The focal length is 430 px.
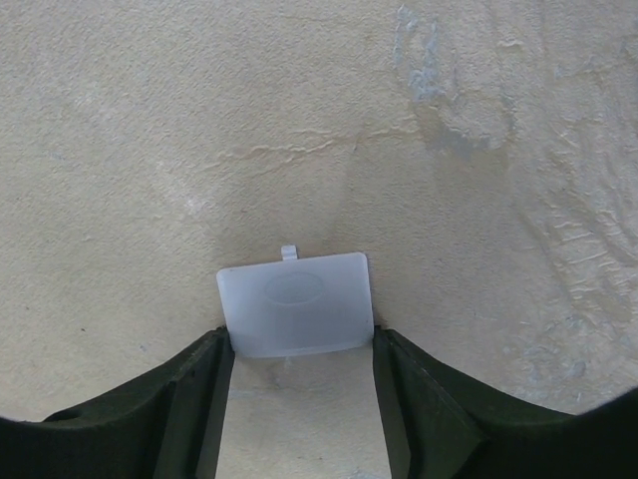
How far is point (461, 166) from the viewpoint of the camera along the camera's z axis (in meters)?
0.129

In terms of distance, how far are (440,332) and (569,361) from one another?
0.051m

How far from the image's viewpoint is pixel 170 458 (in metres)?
0.074

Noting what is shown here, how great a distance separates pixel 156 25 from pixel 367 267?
0.093 metres

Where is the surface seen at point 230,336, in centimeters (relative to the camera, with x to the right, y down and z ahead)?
(-3.1, 3.4, 14.9)

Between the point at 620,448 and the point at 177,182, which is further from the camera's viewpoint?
the point at 177,182

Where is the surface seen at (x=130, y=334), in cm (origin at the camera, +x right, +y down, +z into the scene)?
(-6.8, 3.4, 15.3)

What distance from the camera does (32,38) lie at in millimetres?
114

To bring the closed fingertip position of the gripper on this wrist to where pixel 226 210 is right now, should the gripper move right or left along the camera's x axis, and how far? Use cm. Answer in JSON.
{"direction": "left", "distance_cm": 2.3}

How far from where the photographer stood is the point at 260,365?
15.8 cm

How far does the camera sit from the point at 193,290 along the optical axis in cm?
14.6

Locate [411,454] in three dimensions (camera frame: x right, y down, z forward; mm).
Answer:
(19, 45, 90)

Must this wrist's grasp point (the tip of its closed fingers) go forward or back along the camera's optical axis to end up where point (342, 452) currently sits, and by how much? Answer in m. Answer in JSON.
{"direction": "forward", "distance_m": 0.029}

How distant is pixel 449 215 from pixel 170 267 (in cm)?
9.1

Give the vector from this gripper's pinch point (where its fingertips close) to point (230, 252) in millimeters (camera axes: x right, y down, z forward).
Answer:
(-23, -24, -8)

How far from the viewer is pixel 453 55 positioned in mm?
117

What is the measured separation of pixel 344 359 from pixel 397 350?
2.11 inches

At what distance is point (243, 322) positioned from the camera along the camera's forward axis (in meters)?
0.147

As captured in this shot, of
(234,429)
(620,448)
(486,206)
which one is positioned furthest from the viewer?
(234,429)

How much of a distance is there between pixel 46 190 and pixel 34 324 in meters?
0.053

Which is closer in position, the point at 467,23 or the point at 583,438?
the point at 583,438

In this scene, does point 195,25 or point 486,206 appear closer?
point 195,25

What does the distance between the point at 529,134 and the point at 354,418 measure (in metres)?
0.119

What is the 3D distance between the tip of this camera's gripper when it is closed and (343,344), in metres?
0.017

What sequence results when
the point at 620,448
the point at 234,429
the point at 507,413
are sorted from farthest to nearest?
the point at 234,429 → the point at 507,413 → the point at 620,448

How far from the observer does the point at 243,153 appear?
127 millimetres

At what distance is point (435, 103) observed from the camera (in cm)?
12.2
